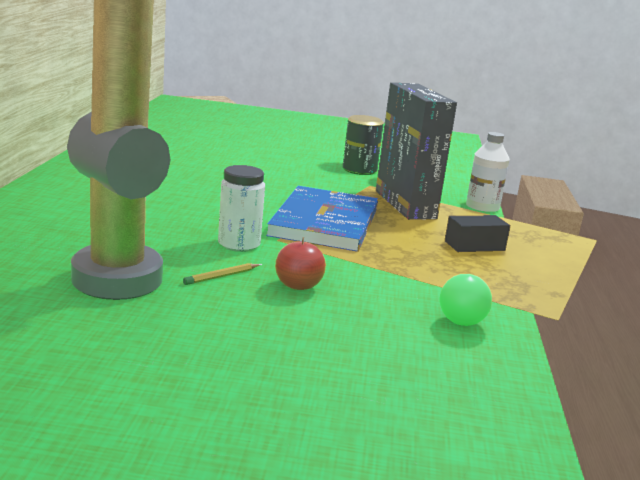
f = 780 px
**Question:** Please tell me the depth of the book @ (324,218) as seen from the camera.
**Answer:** I'd say 1.27 m.

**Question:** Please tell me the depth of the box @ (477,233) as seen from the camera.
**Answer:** I'd say 1.25 m.

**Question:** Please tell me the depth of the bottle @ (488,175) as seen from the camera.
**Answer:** I'd say 1.44 m.

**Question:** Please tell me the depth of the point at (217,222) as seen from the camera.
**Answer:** I'd say 1.27 m.

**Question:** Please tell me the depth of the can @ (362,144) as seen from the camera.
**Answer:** I'd say 1.58 m.

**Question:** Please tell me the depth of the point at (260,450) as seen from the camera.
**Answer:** I'd say 0.73 m.

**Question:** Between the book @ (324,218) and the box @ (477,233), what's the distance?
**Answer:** Approximately 0.25 m.

